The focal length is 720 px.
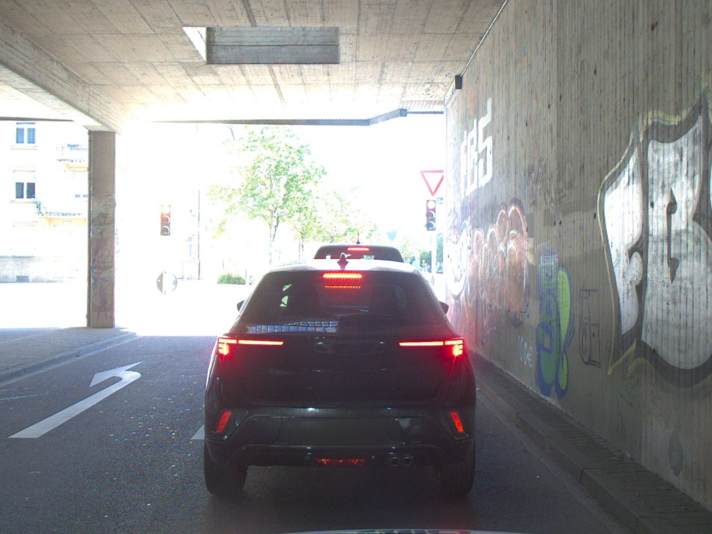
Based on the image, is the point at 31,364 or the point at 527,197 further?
the point at 31,364

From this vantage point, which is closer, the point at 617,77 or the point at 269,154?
the point at 617,77

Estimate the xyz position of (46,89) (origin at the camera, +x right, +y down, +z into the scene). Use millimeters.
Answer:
(-5039, -2756, 11837)

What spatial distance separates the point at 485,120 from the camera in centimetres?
1139

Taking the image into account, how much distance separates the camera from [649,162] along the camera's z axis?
5300 mm

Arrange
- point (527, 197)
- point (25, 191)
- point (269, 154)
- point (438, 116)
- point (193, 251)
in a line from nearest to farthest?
point (527, 197)
point (438, 116)
point (25, 191)
point (269, 154)
point (193, 251)

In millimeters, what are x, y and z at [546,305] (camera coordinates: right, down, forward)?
(2115, 408, 7923)

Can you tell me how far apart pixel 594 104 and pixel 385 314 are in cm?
320

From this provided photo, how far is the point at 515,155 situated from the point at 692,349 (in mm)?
5199

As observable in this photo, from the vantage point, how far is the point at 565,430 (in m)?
6.48

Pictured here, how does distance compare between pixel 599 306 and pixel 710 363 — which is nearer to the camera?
pixel 710 363

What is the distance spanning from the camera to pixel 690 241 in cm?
462

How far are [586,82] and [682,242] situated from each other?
2.43 m

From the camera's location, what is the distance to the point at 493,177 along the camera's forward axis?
10.8 metres

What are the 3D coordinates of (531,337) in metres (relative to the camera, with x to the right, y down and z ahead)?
(2.11, 0.81, 8.59)

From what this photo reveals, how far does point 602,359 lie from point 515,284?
10.8 ft

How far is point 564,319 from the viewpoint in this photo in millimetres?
7226

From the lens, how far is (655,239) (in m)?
5.14

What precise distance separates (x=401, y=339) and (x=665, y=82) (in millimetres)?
2589

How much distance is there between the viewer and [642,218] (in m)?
5.36

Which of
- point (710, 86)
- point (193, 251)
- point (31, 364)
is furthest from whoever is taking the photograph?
point (193, 251)

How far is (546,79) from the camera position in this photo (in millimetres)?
7936

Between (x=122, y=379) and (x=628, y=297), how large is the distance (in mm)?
6584
